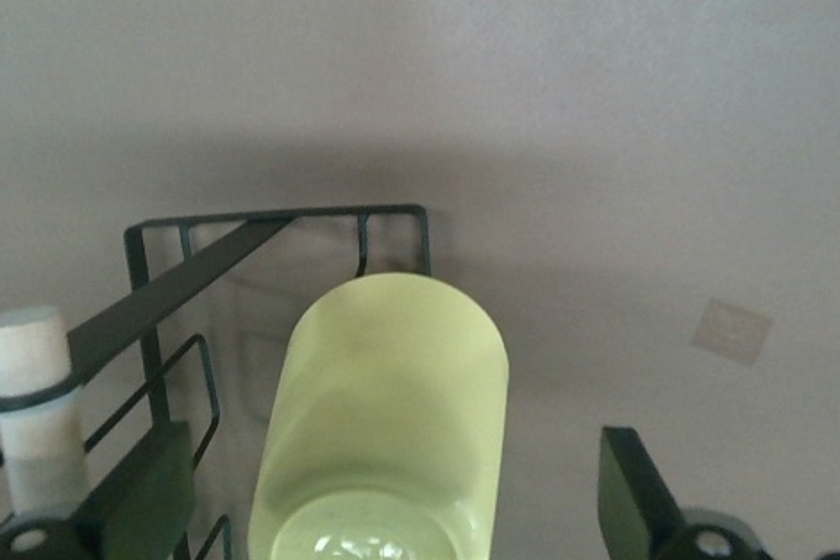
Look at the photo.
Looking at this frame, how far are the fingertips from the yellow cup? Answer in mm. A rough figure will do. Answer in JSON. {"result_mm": 6}
